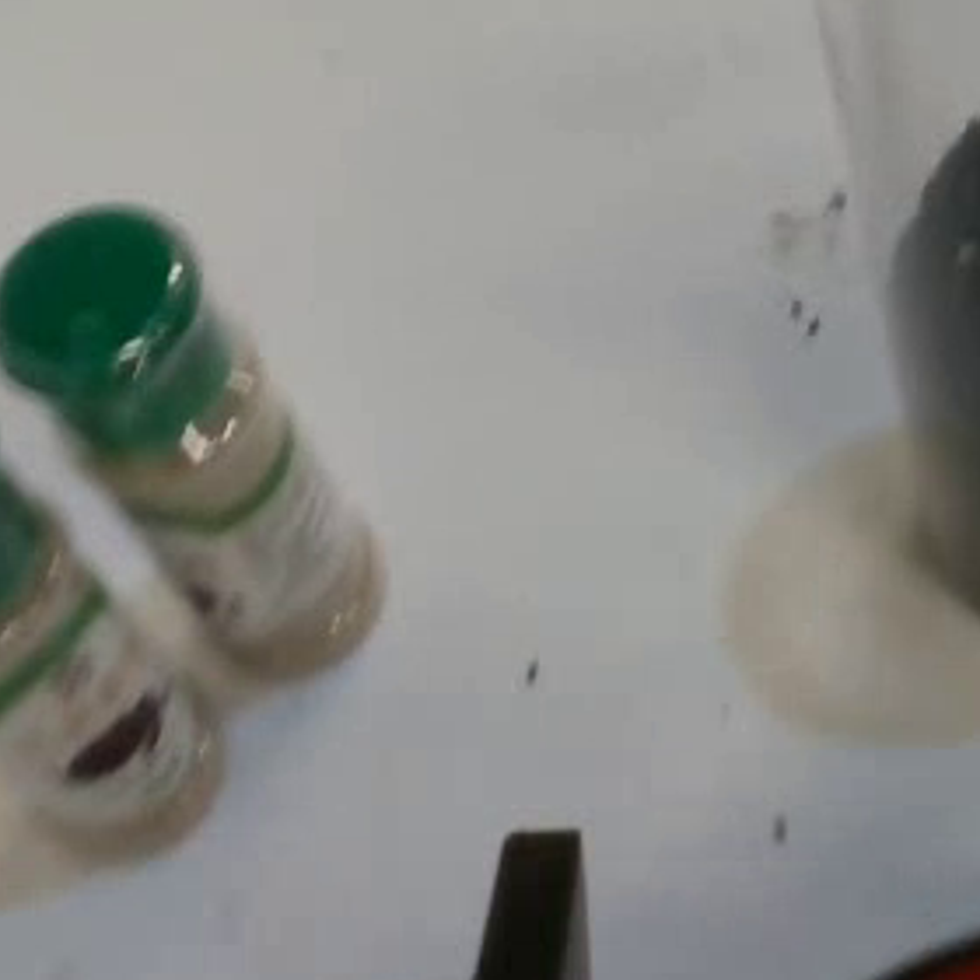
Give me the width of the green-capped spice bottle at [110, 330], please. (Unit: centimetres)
I'd say 3.4 centimetres.

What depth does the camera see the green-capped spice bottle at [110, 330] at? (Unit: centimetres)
34.7 centimetres.

